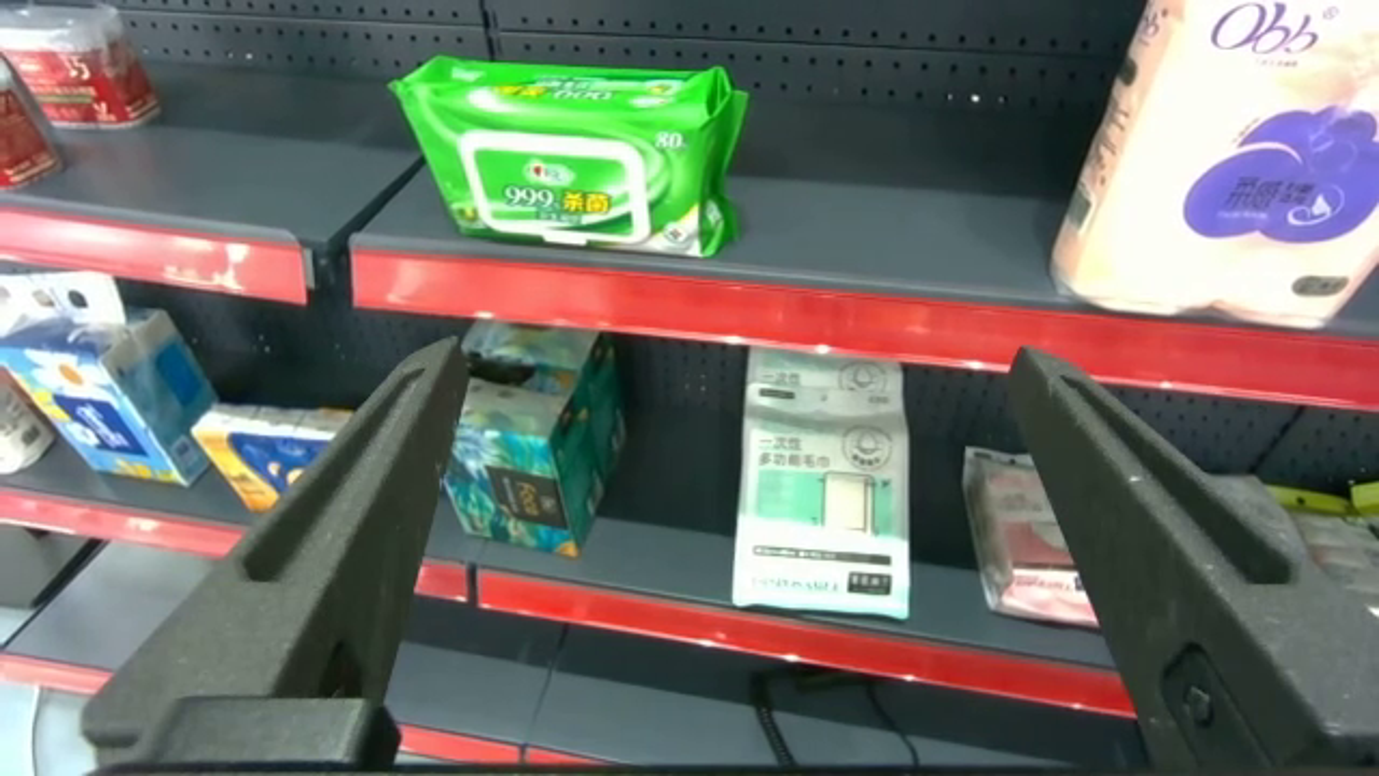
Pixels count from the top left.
the green wipes pack at x=574, y=158 span - 0.180 m
required jaw opening for the green wipes pack at x=574, y=158 - 0.101 m
the roll pack at x=1218, y=160 distance from viewpoint - 0.349 m
